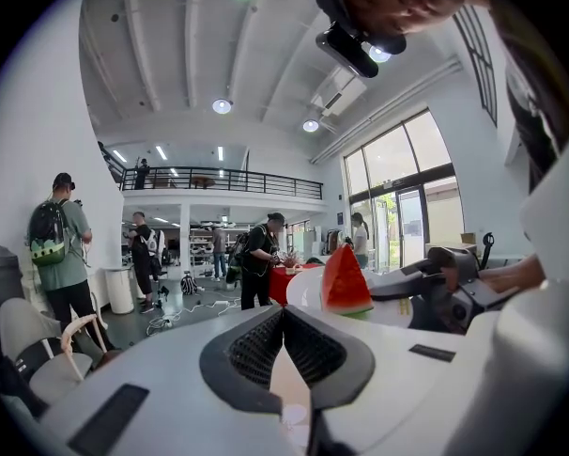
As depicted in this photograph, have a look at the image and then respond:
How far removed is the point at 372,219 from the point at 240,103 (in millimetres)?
6154

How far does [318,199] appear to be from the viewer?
18.453 ft

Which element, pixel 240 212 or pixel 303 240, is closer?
pixel 240 212

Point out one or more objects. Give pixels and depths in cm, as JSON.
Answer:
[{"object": "red watermelon wedge", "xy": [346, 283], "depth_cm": 12.7}]

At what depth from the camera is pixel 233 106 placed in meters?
4.23

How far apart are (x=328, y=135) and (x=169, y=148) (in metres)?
6.76

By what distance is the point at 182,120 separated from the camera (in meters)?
4.00

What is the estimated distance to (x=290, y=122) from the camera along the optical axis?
507.5 cm

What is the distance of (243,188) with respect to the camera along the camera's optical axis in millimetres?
5044

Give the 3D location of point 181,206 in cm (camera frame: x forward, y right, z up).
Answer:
(382.6, -318.6, 70.3)

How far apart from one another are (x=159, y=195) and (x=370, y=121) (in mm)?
7048

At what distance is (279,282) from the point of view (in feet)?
4.91

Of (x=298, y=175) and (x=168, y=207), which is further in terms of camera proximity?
(x=298, y=175)

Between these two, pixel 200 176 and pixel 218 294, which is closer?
pixel 218 294

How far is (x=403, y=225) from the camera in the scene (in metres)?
3.33

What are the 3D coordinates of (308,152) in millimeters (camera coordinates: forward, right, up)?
(5921, 1072, 3351)

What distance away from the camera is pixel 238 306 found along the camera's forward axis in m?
2.18

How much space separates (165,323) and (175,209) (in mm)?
4454
